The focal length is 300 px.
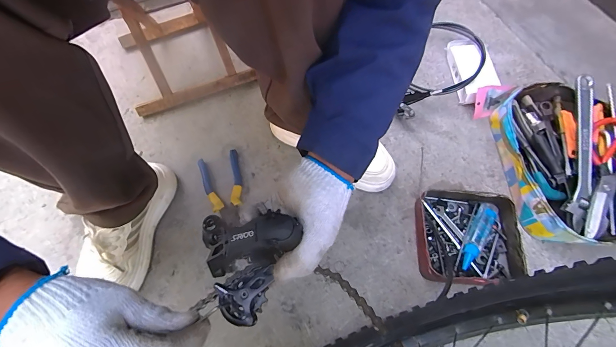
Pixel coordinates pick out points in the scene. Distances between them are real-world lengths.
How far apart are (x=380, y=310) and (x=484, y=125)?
1.438 ft

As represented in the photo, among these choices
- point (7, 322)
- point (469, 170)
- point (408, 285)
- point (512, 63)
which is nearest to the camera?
point (7, 322)

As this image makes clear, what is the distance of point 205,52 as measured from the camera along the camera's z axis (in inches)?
29.51

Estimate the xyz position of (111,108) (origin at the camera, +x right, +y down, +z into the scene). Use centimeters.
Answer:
(-22.4, -7.4, 34.3)

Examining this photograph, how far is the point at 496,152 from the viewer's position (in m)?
0.612

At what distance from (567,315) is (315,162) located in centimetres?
31.9

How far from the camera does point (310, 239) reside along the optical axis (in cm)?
28.9

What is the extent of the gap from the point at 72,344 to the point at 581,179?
72.5 cm

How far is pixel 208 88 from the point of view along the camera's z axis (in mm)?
686

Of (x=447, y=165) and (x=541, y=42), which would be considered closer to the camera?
(x=447, y=165)

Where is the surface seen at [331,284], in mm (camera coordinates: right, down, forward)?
(41, 193, 524)

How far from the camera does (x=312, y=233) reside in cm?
28.9

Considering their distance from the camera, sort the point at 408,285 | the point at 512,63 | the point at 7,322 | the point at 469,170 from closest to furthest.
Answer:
1. the point at 7,322
2. the point at 408,285
3. the point at 469,170
4. the point at 512,63

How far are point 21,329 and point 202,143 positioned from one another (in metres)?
0.470

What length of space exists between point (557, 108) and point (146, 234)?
840 millimetres

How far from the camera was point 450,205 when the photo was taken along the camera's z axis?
1.858 feet

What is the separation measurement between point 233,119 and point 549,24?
2.738 feet

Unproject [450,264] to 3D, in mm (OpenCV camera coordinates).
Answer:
(244, 156, 513)

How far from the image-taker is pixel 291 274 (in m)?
0.292

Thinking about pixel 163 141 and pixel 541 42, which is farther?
pixel 541 42

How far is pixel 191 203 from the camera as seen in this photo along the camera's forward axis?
59.8 centimetres

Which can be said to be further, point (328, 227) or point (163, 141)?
point (163, 141)

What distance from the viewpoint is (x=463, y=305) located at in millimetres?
419
